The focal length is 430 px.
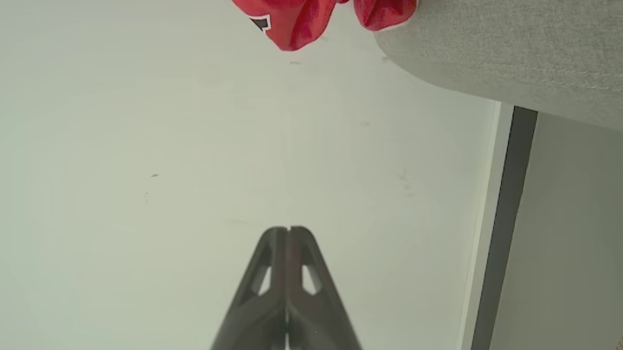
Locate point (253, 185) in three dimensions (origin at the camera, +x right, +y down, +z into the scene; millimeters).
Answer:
(-89, 17, 649)

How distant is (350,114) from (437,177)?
7.02 inches

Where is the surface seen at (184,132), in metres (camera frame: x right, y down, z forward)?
(-0.181, -0.059, 0.611)

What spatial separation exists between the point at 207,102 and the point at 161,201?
167 mm

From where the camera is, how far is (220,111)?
23.93 inches

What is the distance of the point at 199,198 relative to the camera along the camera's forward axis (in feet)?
2.113

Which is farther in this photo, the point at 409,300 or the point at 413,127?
the point at 409,300

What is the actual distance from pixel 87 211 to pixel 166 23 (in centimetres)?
29.6

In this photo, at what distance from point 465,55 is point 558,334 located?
54.6cm

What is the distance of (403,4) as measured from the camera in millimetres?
298

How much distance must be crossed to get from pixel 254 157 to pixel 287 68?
13.3 centimetres

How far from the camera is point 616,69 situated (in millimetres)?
176

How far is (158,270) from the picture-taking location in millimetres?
672

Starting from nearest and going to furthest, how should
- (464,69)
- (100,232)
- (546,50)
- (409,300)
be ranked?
1. (546,50)
2. (464,69)
3. (100,232)
4. (409,300)

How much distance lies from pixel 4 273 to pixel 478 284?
0.798 meters

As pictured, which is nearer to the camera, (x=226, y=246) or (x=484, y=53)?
(x=484, y=53)

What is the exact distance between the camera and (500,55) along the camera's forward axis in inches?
9.77

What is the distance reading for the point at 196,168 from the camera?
62.9 cm

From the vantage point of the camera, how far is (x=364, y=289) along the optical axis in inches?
29.06

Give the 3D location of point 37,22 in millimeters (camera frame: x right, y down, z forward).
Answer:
(-344, -191, 543)

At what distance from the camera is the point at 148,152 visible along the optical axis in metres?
0.613

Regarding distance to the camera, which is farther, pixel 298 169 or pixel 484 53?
pixel 298 169

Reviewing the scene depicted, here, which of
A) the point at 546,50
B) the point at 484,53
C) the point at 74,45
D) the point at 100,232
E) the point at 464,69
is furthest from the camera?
the point at 100,232
